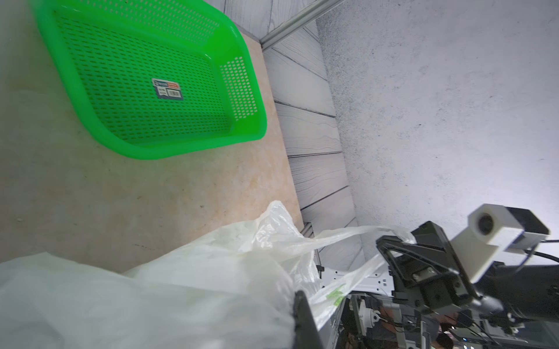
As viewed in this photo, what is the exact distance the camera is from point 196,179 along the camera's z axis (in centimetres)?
42.4

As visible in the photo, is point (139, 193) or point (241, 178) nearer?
point (139, 193)

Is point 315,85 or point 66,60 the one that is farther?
point 315,85

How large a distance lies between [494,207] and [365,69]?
2.045ft

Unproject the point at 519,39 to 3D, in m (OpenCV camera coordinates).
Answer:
(0.600, -0.353, 0.504)

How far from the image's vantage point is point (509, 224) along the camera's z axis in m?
0.19

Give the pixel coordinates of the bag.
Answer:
[151, 296]

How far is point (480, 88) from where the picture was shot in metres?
0.56

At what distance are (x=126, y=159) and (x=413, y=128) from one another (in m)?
0.78

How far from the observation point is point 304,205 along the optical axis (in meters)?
0.91

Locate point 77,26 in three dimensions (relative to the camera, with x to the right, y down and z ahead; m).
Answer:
(-0.305, -0.218, 0.287)

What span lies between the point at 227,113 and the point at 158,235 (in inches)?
12.82

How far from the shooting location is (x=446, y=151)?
63.0 centimetres

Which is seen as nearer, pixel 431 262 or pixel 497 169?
pixel 431 262

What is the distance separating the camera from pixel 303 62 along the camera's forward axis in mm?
742

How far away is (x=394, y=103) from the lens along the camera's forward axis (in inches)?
26.34

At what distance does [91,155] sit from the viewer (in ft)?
0.93

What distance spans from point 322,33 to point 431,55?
36.6 centimetres
